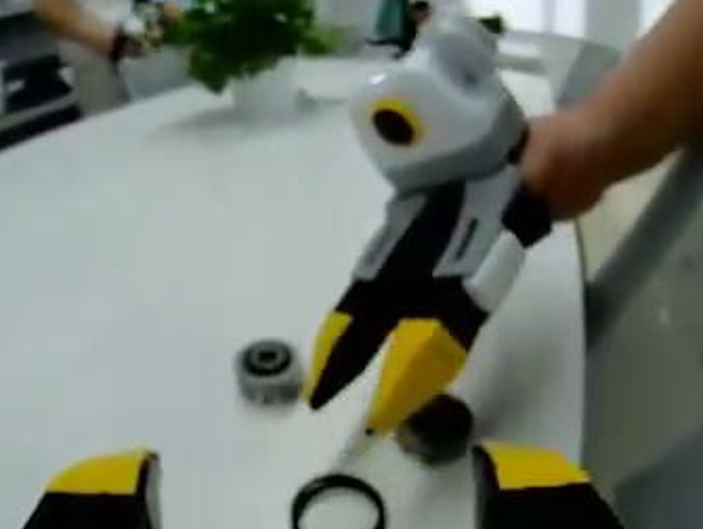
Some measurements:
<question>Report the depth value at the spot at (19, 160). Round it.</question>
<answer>74 centimetres</answer>
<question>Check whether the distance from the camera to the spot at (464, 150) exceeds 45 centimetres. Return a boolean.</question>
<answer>false</answer>
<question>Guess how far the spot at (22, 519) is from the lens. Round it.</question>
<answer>16 centimetres</answer>
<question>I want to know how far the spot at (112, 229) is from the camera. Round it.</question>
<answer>45 centimetres</answer>
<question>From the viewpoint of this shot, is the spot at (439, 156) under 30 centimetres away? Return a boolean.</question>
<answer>true</answer>
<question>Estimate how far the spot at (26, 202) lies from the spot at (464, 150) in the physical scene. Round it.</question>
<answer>63 centimetres</answer>
